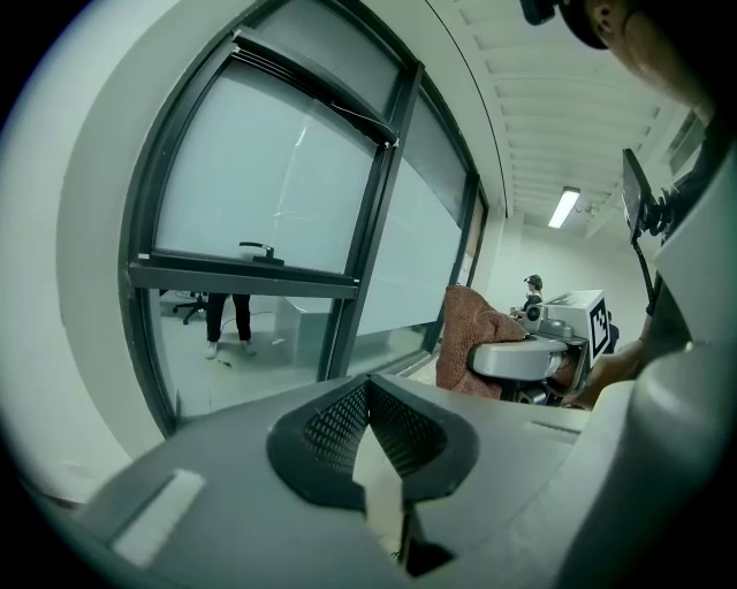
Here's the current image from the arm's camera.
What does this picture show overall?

A fisheye view from a gripper shows a white room with dark-framed frosted windows, people in the background, and another gripper-like device holding a brown cloth.

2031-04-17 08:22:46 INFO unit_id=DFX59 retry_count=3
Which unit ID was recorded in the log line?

The recorded unit ID was DFX59.

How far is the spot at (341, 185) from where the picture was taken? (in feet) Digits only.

2.4

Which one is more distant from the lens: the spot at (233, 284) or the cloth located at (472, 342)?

spot at (233, 284)

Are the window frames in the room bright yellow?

No, the window frames are dark, close to black.

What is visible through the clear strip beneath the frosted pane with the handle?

A person's legs in dark trousers can be seen through the clear strip, next to a wheeled chair.

